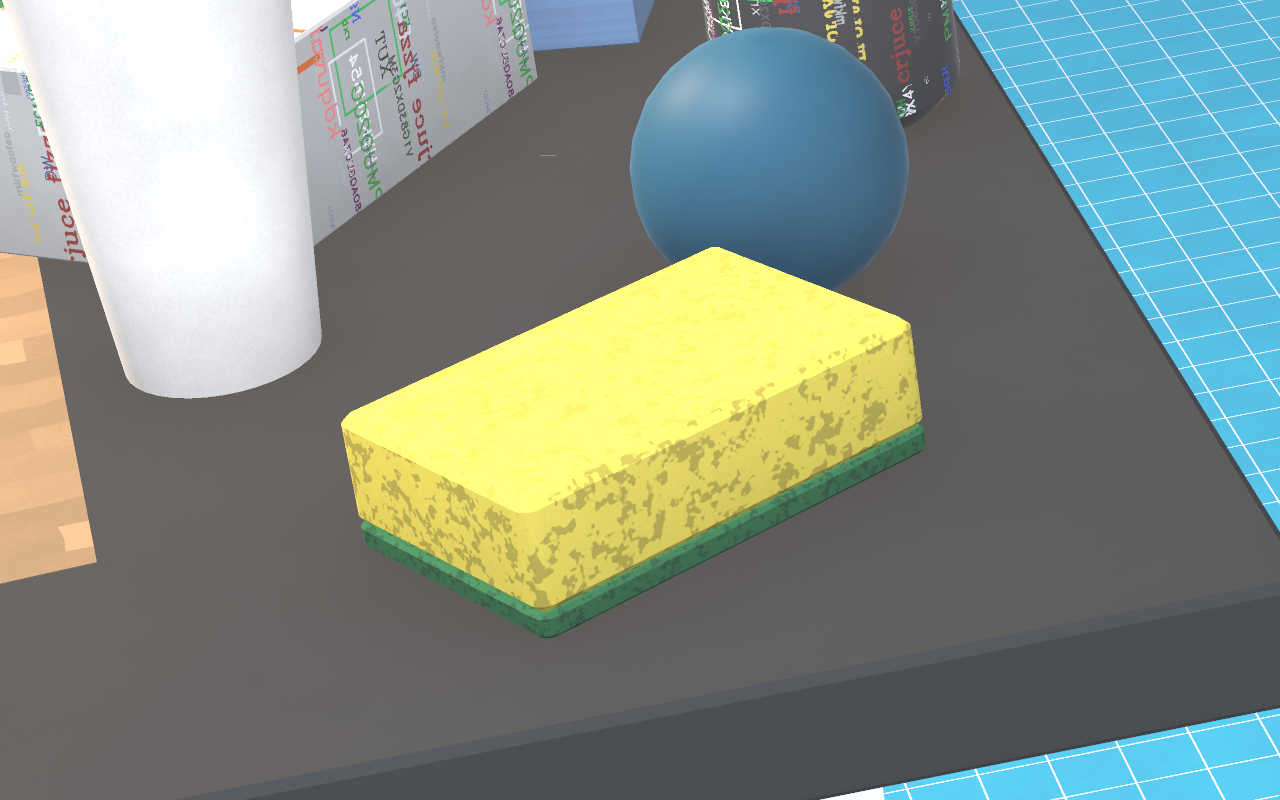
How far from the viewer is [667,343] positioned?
3.011ft

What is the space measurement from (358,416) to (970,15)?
2617mm

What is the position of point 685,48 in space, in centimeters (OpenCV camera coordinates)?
(1.3, -9.8, 116.6)

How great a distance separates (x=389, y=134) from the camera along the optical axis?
3.608ft

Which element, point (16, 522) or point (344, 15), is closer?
point (16, 522)

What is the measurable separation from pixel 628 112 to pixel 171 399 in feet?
0.599

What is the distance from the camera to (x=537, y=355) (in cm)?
92.2

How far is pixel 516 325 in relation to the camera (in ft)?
3.334

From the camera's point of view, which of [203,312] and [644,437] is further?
[203,312]

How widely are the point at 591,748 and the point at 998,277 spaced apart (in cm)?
21.1

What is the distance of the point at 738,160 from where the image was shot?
0.964 metres

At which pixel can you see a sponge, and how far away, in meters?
(633,438), 0.878 meters

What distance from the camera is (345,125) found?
1.082 m

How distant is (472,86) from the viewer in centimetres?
113.1

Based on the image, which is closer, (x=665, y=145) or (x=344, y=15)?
(x=665, y=145)

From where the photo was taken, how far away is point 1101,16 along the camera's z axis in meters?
3.437

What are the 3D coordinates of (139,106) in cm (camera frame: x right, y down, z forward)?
(-11.6, -6.8, 96.3)

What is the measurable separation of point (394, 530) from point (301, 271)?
118mm
